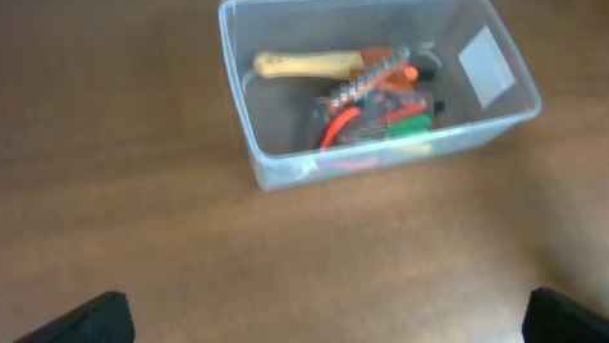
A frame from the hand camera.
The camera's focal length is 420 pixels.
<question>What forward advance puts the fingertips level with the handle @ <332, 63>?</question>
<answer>422 millimetres</answer>
